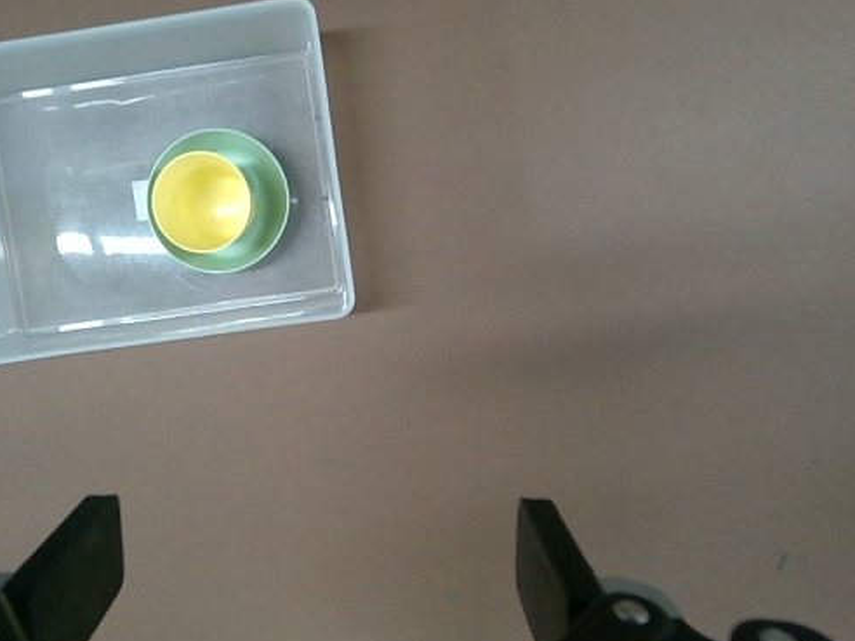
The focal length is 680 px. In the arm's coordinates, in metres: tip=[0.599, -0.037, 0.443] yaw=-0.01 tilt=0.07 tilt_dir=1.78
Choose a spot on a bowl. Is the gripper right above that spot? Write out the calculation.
Bowl: pixel (266, 214)
Where the gripper would land: (359, 343)
Error right in the picture ~ -0.072 m
Error up in the picture ~ 0.113 m
Picture right, in the arm's axes = (cos(yaw), sin(yaw)) = (cos(-0.01), sin(-0.01)) = (1.000, -0.010)
Picture up, in the arm's axes = (-sin(yaw), cos(yaw)) = (0.010, 1.000)
Move = error right * picture right + error up * picture up = -0.072 * (1.000, -0.010) + 0.113 * (0.010, 1.000) = (-0.071, 0.114) m
Goal = tip + move = (0.599, -0.037) + (-0.071, 0.114) = (0.528, 0.077) m
Distance to move = sqrt((-0.071)**2 + 0.114**2) = 0.134 m
Lined up (within 0.02 m)? 0.134 >= 0.02, so no
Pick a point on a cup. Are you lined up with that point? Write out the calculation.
Cup: pixel (202, 200)
Where the gripper would land: (359, 343)
Error right in the picture ~ -0.121 m
Error up in the picture ~ 0.124 m
Picture right, in the arm's axes = (cos(yaw), sin(yaw)) = (cos(-0.01), sin(-0.01)) = (1.000, -0.010)
Picture up, in the arm's axes = (-sin(yaw), cos(yaw)) = (0.010, 1.000)
Move = error right * picture right + error up * picture up = -0.121 * (1.000, -0.010) + 0.124 * (0.010, 1.000) = (-0.120, 0.125) m
Goal = tip + move = (0.599, -0.037) + (-0.120, 0.125) = (0.479, 0.088) m
Distance to move = sqrt((-0.120)**2 + 0.125**2) = 0.173 m
Lined up (within 0.02 m)? 0.173 >= 0.02, so no
